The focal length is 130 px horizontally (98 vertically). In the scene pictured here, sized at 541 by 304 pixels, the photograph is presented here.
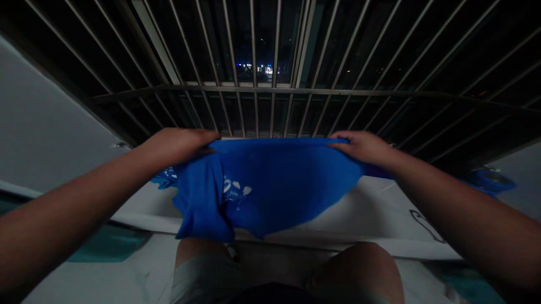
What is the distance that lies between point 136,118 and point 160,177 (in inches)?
14.70

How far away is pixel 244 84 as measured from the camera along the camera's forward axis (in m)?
0.742

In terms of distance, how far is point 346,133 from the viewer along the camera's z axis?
29.8 cm

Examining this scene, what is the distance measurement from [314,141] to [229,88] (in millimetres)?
638

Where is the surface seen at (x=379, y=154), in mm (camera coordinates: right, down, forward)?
(218, 16, 253)

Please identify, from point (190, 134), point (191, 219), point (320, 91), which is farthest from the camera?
point (320, 91)

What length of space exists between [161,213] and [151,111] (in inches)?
28.22

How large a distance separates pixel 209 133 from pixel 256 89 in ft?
1.889

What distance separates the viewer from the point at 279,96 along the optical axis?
2.471 feet

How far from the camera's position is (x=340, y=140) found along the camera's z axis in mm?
307

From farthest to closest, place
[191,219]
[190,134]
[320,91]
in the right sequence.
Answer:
1. [320,91]
2. [191,219]
3. [190,134]

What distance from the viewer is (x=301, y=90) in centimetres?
69.6

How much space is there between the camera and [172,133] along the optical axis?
0.233m

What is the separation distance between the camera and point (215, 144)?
291mm

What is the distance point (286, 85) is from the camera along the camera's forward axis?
726 millimetres

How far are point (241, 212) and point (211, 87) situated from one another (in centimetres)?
79.5

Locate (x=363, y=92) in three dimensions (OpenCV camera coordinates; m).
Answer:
(0.495, -0.373, 0.668)

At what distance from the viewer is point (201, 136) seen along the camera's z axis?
0.250 m

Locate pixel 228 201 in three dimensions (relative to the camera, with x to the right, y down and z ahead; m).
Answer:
(-0.129, 0.240, 0.440)

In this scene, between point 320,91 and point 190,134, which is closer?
point 190,134

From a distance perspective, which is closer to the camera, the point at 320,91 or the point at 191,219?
the point at 191,219

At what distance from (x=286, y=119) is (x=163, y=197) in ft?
2.860
